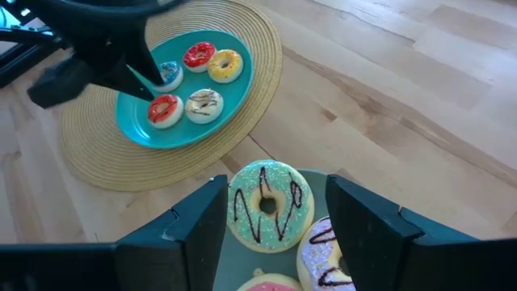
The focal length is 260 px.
If you measured straight from the tiny cream sprinkled donut at pixel column 227, row 63 to the red donut at pixel column 202, row 51 with a ruler, what would you get?
About 2.1 inches

Give me the width of the tiny cream sprinkled donut at pixel column 227, row 63, please.
About 1.8 inches

